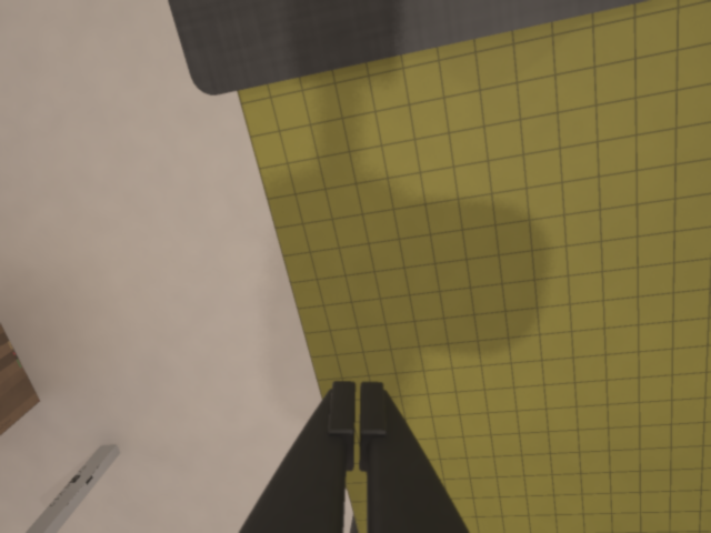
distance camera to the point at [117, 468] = 5.0 feet.
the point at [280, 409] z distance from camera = 4.4 feet.
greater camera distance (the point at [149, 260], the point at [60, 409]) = The point at [60, 409].
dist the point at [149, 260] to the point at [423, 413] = 3.7 feet.
